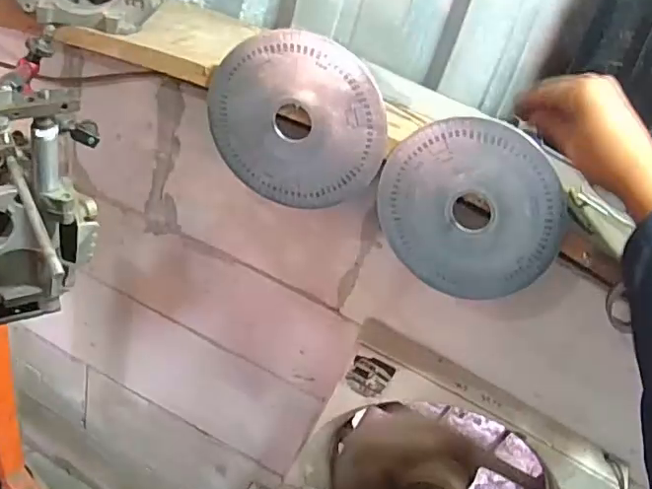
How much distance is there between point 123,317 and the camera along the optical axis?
0.882 metres

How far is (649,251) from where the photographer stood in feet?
1.347

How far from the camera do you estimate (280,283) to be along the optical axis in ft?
2.458

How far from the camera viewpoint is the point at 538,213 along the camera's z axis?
0.500 m

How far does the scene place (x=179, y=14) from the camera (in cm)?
66.8

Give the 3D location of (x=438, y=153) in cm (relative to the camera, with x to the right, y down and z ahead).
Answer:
(9.8, -7.8, 50.9)

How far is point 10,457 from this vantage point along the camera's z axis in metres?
0.723

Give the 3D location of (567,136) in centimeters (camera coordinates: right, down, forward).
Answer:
(21.0, -9.6, 48.9)

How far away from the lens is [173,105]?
673 mm

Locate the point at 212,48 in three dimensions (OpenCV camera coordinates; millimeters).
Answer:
(-104, -197, 578)

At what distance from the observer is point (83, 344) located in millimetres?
953

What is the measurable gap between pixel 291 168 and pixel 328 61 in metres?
0.109

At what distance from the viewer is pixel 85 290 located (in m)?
0.880
